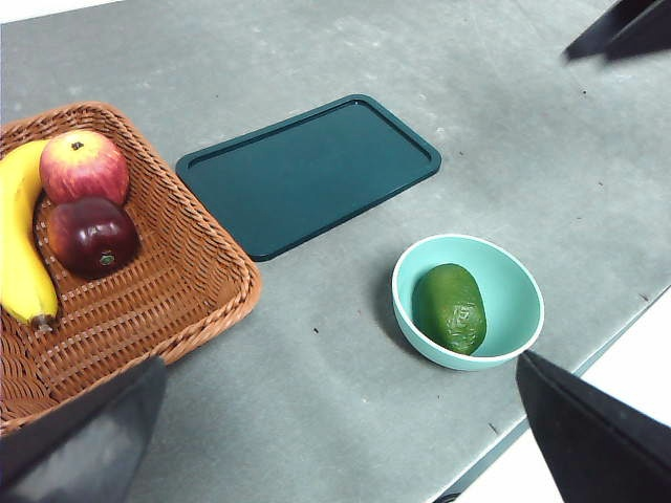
- Please determine the vector pointing from the gripper's fingertips to the banana, with components in centimetres along the camera axes (x right, y down, z forward).
= (-25.6, -4.3, 25.3)
- Give the red apple's location relative to the fingertip point as (x, y, z) in centimetres; axes follow the camera with x right, y down, z forward.
= (-21.3, -10.1, 27.1)
